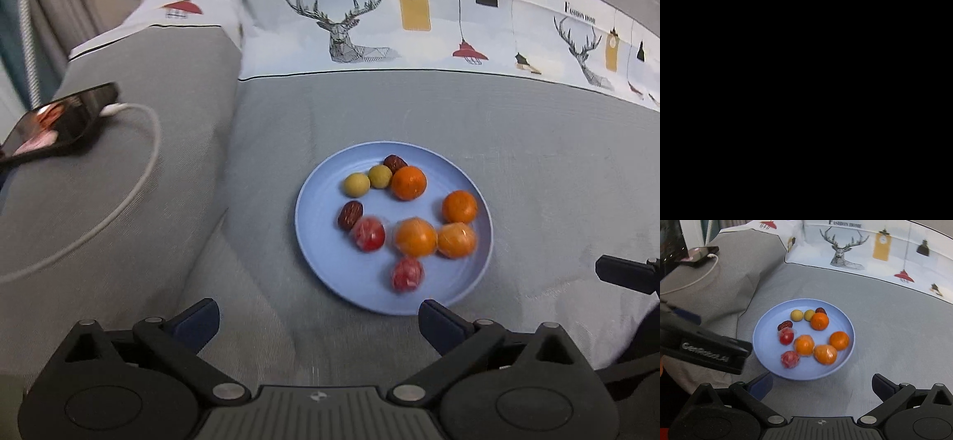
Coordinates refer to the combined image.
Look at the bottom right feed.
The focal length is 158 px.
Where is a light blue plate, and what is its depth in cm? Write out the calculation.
Position in the image: (845, 322)
Endpoints: (752, 339), (854, 339)
Span in pixels = 854 - 752 = 102 px
Real span ≈ 19.5 cm
Depth = focal length · real span / span in pixels = 158 · 19.5 / 102 = 30.2 cm
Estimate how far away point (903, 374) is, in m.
0.268
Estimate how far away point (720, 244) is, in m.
0.305
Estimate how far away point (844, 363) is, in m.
0.258
